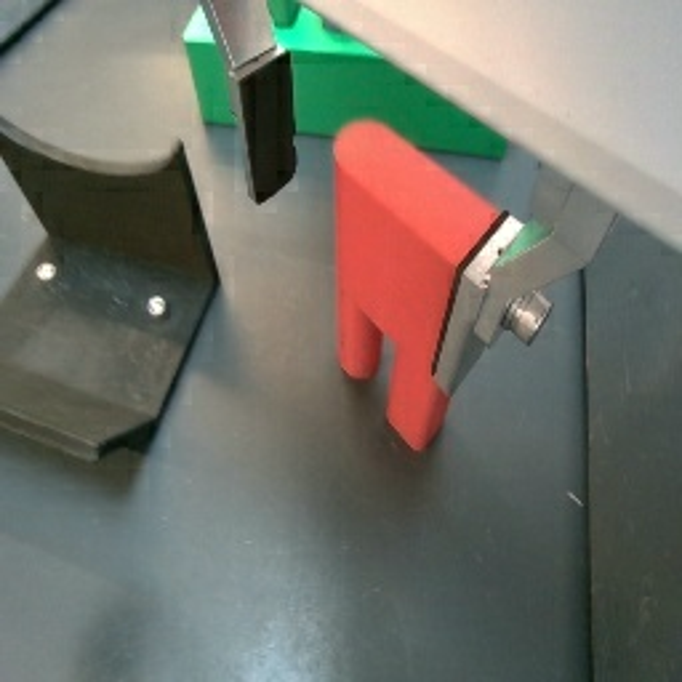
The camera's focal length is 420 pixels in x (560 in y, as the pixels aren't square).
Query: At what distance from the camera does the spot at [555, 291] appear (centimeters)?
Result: ~24.5 centimeters
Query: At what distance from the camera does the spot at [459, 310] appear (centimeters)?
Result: ~13.1 centimeters
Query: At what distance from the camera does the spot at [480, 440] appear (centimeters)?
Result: ~20.6 centimeters
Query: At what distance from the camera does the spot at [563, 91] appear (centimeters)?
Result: ~5.9 centimeters
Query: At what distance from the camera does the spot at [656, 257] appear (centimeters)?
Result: ~20.9 centimeters
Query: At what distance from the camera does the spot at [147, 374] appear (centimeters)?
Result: ~22.0 centimeters
